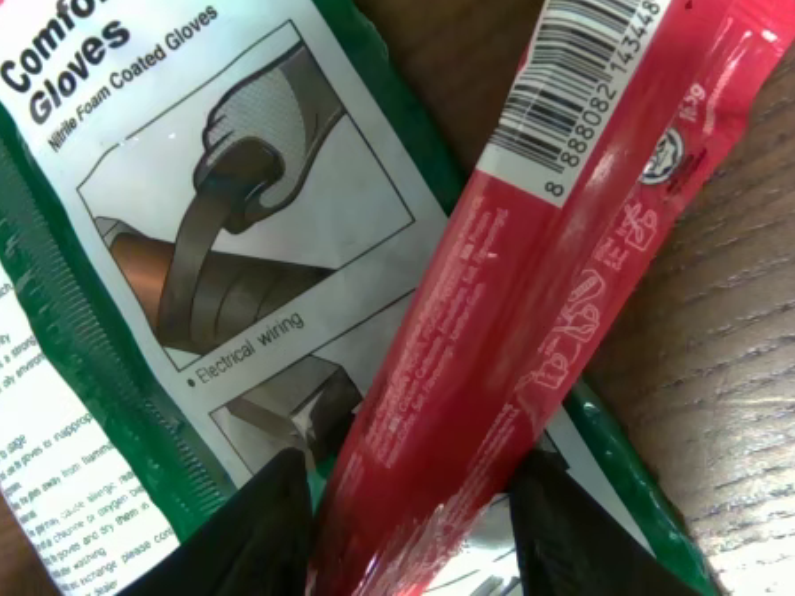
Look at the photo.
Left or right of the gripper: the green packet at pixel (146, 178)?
Left.
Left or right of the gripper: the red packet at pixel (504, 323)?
Right.
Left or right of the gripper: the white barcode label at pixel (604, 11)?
Right.
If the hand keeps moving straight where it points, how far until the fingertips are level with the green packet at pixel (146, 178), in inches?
Roughly 1.0 in.
